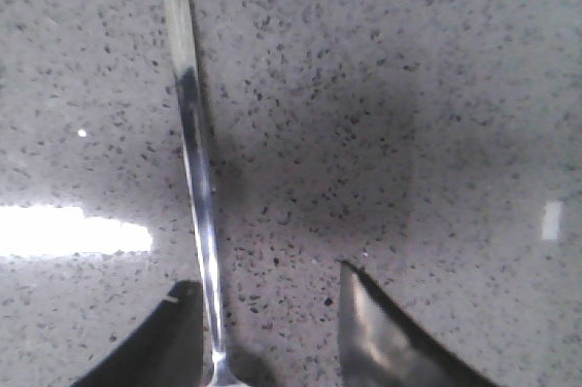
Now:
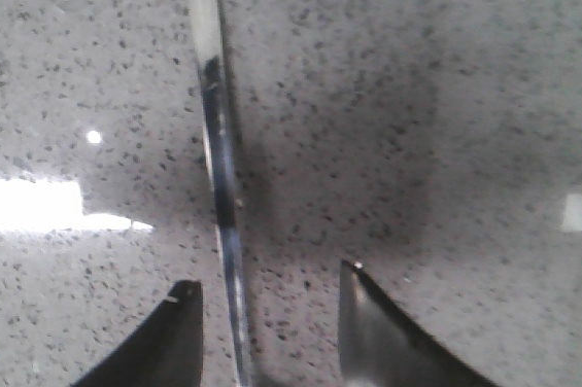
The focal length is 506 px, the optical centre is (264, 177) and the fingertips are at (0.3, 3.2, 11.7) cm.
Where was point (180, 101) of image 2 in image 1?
[159, 98]
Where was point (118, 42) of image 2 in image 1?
[104, 48]
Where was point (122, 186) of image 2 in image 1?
[107, 176]
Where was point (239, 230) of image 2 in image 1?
[213, 213]
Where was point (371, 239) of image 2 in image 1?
[333, 218]
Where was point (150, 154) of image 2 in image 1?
[132, 146]
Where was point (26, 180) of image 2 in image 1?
[19, 172]
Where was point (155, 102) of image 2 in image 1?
[136, 100]
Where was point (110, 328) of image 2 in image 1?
[97, 307]
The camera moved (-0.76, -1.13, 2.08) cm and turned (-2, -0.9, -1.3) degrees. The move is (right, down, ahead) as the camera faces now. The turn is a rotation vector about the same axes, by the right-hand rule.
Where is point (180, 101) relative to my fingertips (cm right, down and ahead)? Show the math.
Same point in image 1: (159, 98)
Lens distortion: small
With the camera's turn undone = (159, 98) rotated by (2, 0.9, 1.3) degrees = (169, 78)
Parallax in y = 78 - 101 = -23 px
Pixels from centre = 78 - 177 = -99 px
Depth = (focal length · move down - pixels from centre · move ahead) / parallax = (506 · (-1.13) - (-99) · 2.08) / (-23) = (-571.78 - (-205.92)) / (-23) = -365.86 / (-23) = 15.9 cm
Right of the camera = (x - centre x) · depth / focal length = (180 - 264) · 15.9 / 506 = -2.6 cm
Down from the camera = (y - centre y) · depth / focal length = (101 - 177) · 15.9 / 506 = -2.4 cm
Offset = (right, down, depth) - fingertips = (-2.6, -2.4, 15.9) - (0.3, 3.2, 11.7) = (-2.9, -5.6, 4.2) cm
Between the fingers? no
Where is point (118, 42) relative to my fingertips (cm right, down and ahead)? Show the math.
Same point in image 1: (104, 48)
Lens distortion: small
With the camera's turn undone = (104, 48) rotated by (2, 0.9, 1.3) degrees = (114, 26)
Parallax in y = 26 - 42 = -16 px
Pixels from centre = 26 - 177 = -151 px
Depth = (focal length · move down - pixels from centre · move ahead) / parallax = (506 · (-1.13) - (-151) · 2.08) / (-16) = (-571.78 - (-314.08)) / (-16) = -257.7 / (-16) = 16.1 cm
Right of the camera = (x - centre x) · depth / focal length = (118 - 264) · 16.1 / 506 = -4.6 cm
Down from the camera = (y - centre y) · depth / focal length = (42 - 177) · 16.1 / 506 = -4.3 cm
Offset = (right, down, depth) - fingertips = (-4.6, -4.3, 16.1) - (0.3, 3.2, 11.7) = (-4.9, -7.5, 4.4) cm
Between the fingers? no
